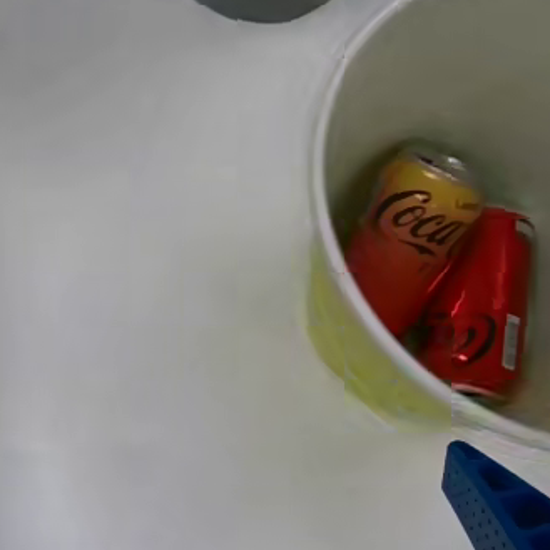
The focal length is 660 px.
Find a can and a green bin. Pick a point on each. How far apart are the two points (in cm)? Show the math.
Can: pixel (410, 224), depth ≈ 34.9 cm
Green bin: pixel (331, 241), depth ≈ 24.1 cm
Difference across the image ≈ 6.4 cm
Depth difference = 34.9 - 24.1 = 10.8 cm
Total distance = √(difference across the image² + depth difference²) = √(6.4² + 10.8²) = 12.6 cm
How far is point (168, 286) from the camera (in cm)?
48.2
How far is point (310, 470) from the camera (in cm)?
44.3
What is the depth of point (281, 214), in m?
0.49
